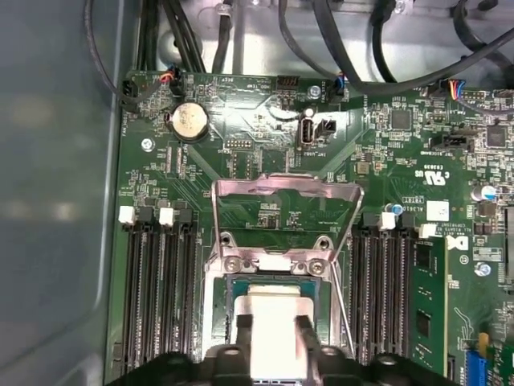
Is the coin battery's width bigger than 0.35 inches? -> Yes.
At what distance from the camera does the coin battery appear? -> Close to 7.0 inches.
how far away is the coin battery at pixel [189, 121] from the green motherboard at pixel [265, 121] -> Roughly 1.7 inches in a straight line.
